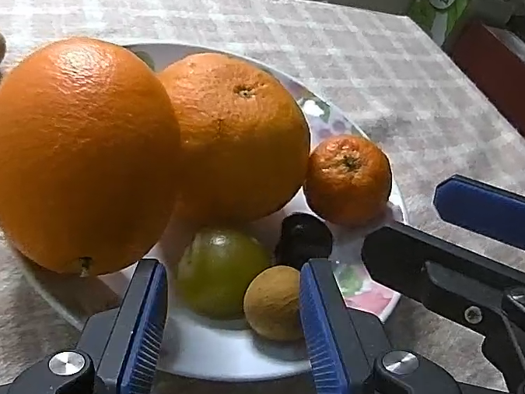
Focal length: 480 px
**If the small orange fruit at (348, 181) were pushed a little toward the right edge of the frame, would it get farther from the centre?**
yes

**If you cut the photo in half but wanted to keep the small orange fruit at (348, 181), which half would you throw away, right or left?**
left

